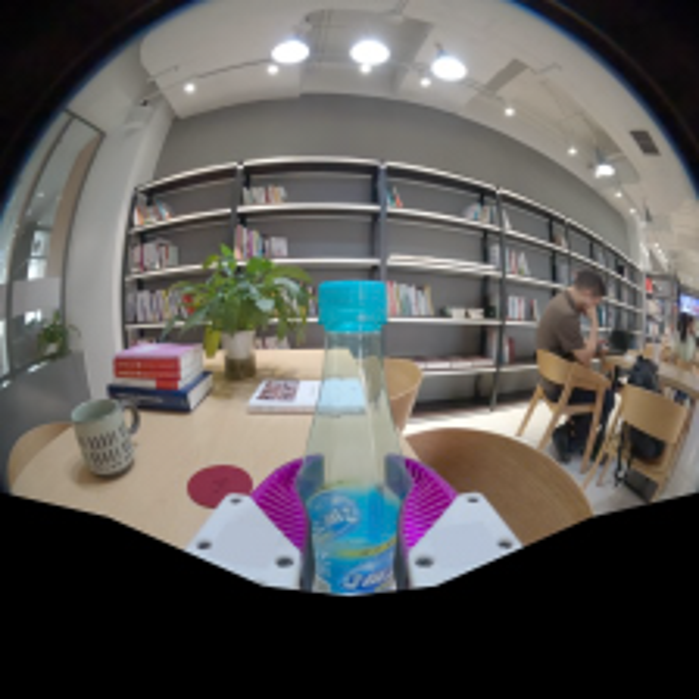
Need the camera-distance difference: pixel (372, 179) minus pixel (503, 438).
Answer: 1.57 m
Compute the depth difference, pixel (354, 244) minus pixel (578, 344).
Answer: 1.03 m
What's the as-the-crow-flies distance from pixel (372, 179) to pixel (248, 251)?
Answer: 1.21 m
What's the depth to pixel (248, 251)?
Answer: 1.82 m
Where along the depth axis is pixel (198, 254), counting from the camera?
Answer: 1.94 m
What is the distance between the camera and pixel (541, 376)?
Answer: 1.39 m
